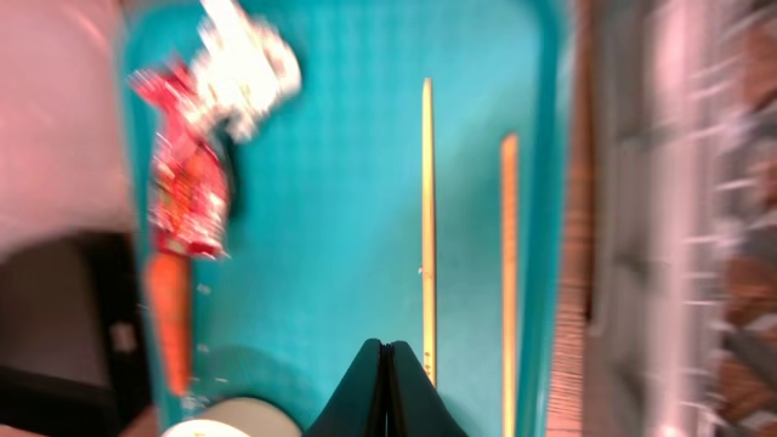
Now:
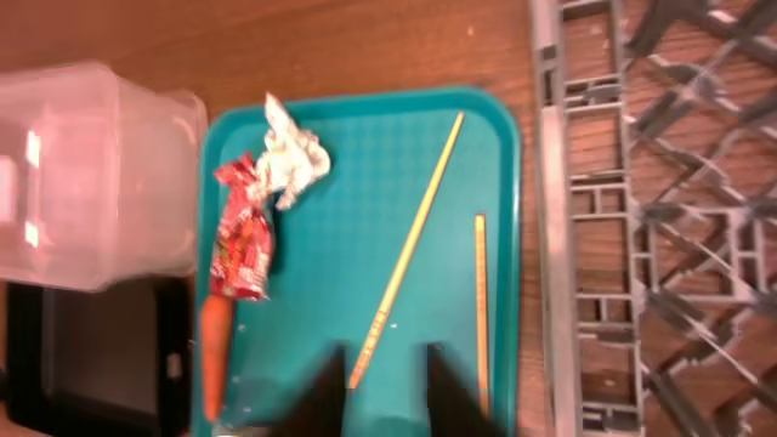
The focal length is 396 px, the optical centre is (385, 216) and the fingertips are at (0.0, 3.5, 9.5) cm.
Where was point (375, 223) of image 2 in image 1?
[367, 151]
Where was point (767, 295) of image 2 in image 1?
out of view
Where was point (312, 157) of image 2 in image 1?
[274, 60]
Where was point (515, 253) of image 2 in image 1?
[557, 185]
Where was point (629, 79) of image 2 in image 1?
out of view
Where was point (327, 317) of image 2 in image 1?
[310, 272]
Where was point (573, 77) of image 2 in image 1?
out of view
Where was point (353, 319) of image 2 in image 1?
[344, 273]
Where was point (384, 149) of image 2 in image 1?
[374, 47]
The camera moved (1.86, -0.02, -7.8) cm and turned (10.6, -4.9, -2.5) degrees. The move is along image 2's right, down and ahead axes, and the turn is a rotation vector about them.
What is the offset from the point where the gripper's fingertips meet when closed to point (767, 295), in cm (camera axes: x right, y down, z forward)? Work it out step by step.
Same point in image 1: out of view, so can't triangulate
Depth by eye ≈ 22.2 cm
Right of the camera ≈ 21.7 cm
Down from the camera ≈ 4.5 cm
From the fingertips = (right, down, depth) - fingertips = (21.7, 4.5, 22.2) - (0.0, 3.5, 9.5) = (21.7, 1.0, 12.7) cm
Between the fingers? no
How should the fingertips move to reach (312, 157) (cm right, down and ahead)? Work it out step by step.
Same point in image 1: (274, 60)
Lens distortion: small
Corrected for the turn = (274, 60) rotated by (-10.6, 4.9, 2.5) degrees = (319, 138)
Shift in y = 138 - 157 = -19 px
Pixels from centre = 138 - 216 = -78 px
Depth = (focal length * move down - pixels from centre * move ahead) / shift = (396 * (-0.02) - (-78) * (-7.8)) / (-19) = (-7.92 - 608.4) / (-19) = -616.32 / (-19) = 32.4 cm
Right of the camera = (x - centre x) * depth / focal length = (312 - 385) * 32.4 / 396 = -6.0 cm
Down from the camera = (y - centre y) * depth / focal length = (157 - 216) * 32.4 / 396 = -4.8 cm
From the fingertips = (right, down, depth) - fingertips = (-6.0, -4.8, 32.4) - (0.0, 3.5, 9.5) = (-6.0, -8.3, 22.9) cm
Between the fingers? no
